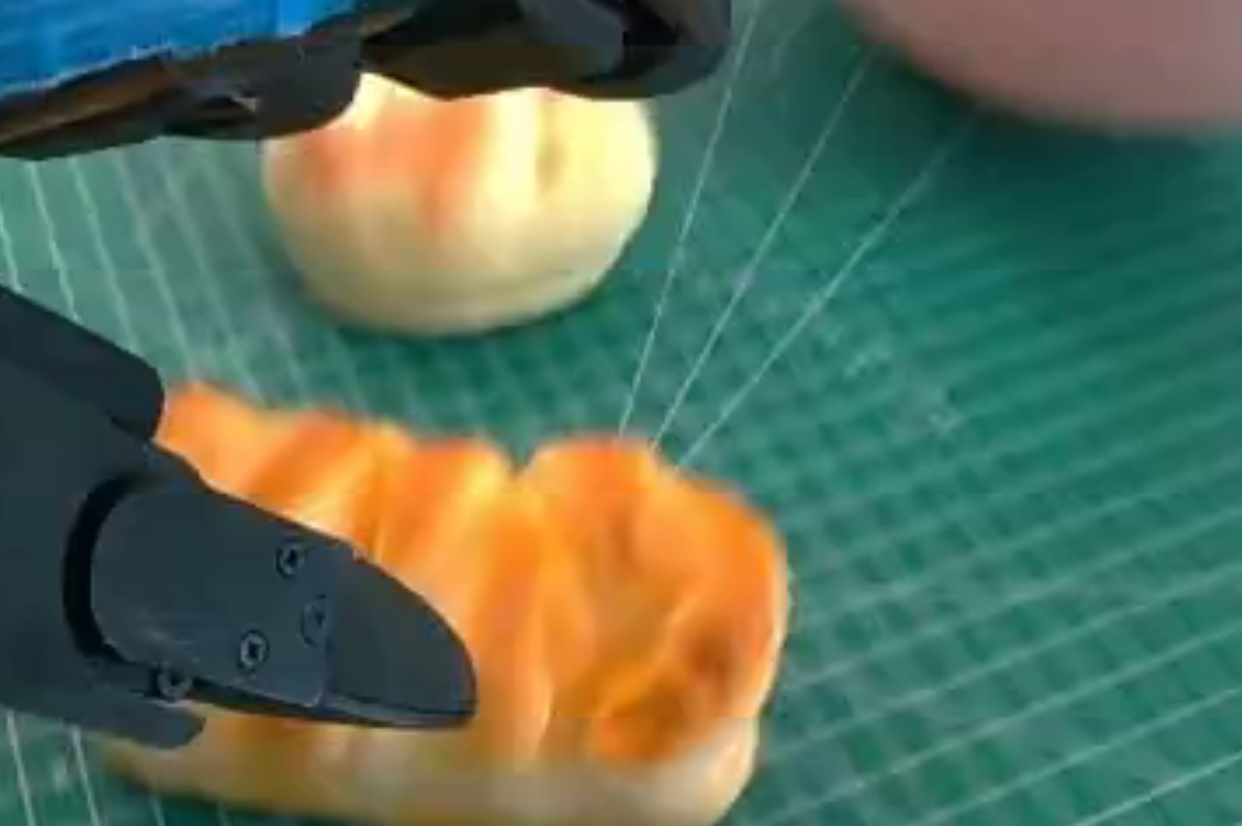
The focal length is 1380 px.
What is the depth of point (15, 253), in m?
0.295
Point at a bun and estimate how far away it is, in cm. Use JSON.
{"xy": [460, 201], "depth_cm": 25.6}
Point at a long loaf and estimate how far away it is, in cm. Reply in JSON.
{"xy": [502, 628], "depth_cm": 19.1}
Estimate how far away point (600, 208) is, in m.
0.266
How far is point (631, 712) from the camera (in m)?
0.188
